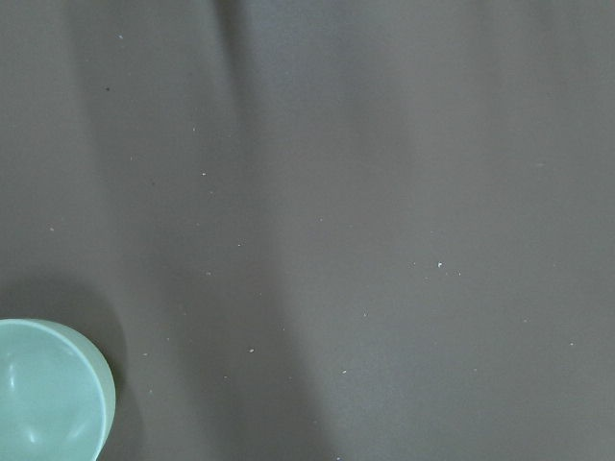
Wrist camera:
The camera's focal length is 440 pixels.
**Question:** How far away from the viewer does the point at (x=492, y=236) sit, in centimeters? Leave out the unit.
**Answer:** 35.2

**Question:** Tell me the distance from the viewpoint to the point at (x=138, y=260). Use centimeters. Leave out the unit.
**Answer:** 36.6

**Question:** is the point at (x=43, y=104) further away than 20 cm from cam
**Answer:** Yes

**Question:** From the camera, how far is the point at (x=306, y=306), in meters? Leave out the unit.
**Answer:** 0.361

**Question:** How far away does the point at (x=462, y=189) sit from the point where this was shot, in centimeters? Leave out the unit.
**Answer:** 35.2

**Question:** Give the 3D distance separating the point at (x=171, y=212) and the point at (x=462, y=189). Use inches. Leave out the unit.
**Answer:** 9.3

